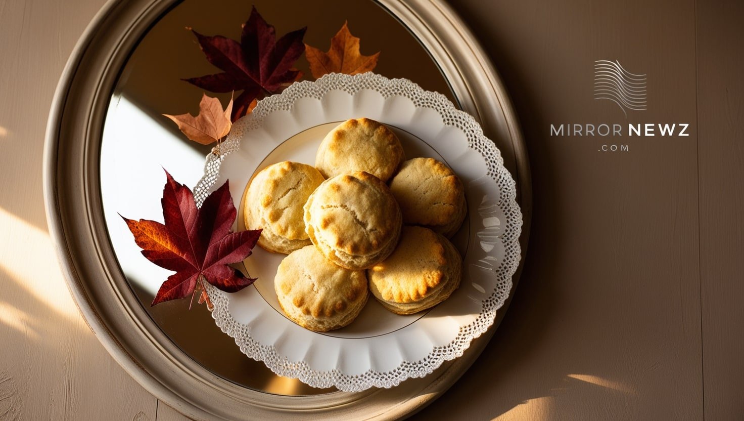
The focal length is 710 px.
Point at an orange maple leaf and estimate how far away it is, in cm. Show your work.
Pixel: (340, 56)
Edges: (307, 58), (378, 53)
Apparent span = sqrt((378 - 307)**2 + (58 - 53)**2) = 71 px
True span ~ 6.6 cm
Depth = focal length * true span / apparent span = 710 * 6.6 / 71 = 66.0 cm
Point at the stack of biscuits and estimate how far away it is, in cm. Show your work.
Pixel: (359, 227)
Edges: (247, 227), (461, 223)
Apparent span = sqrt((461 - 247)**2 + (227 - 223)**2) = 214 px
True span ~ 17.4 cm
Depth = focal length * true span / apparent span = 710 * 17.4 / 214 = 57.7 cm
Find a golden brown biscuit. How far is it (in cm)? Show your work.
Pixel: (353, 220)
Edges: (320, 184), (387, 255)
Apparent span = sqrt((387 - 320)**2 + (255 - 184)**2) = 98 px
True span ~ 7.5 cm
Depth = focal length * true span / apparent span = 710 * 7.5 / 98 = 54.3 cm
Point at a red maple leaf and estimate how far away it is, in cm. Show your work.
Pixel: (194, 241)
Edges: (123, 217), (250, 283)
Apparent span = sqrt((250 - 123)**2 + (283 - 217)**2) = 143 px
True span ~ 12.0 cm
Depth = focal length * true span / apparent span = 710 * 12.0 / 143 = 59.6 cm
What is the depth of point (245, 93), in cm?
64.2
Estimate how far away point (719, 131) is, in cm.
68.5
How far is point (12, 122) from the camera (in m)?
0.661
